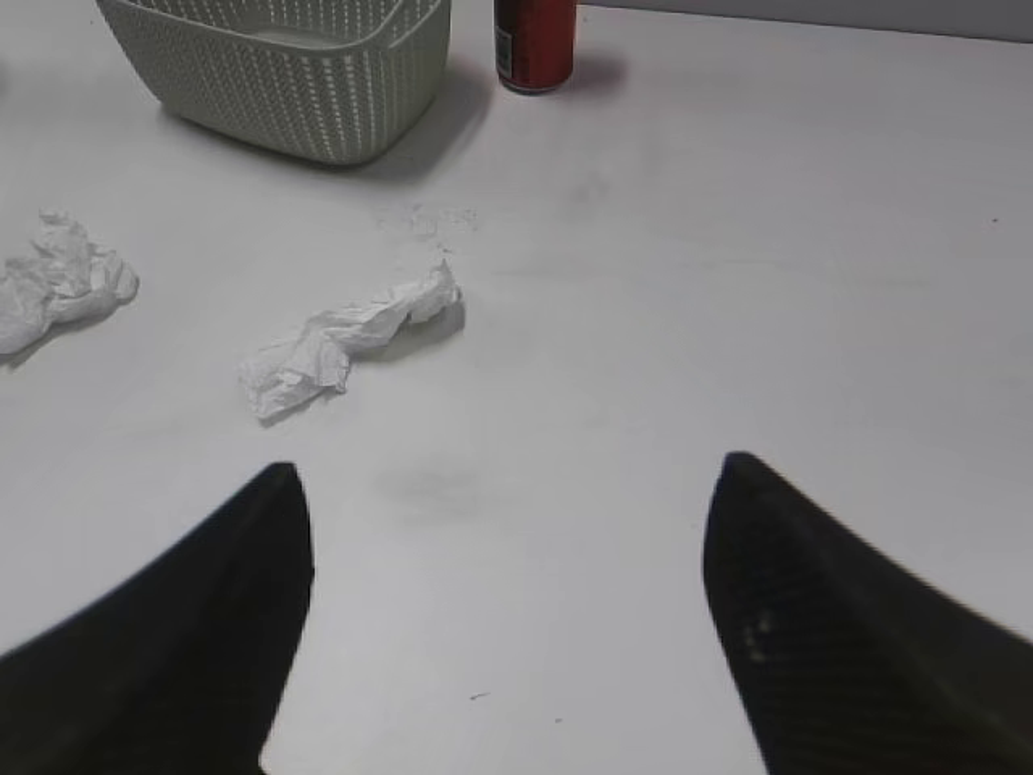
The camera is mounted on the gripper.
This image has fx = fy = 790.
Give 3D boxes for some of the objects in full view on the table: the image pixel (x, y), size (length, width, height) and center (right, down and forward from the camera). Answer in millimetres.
1. crumpled white tissue: [280, 377]; [113, 38, 29]; [-83, -26, 397] mm

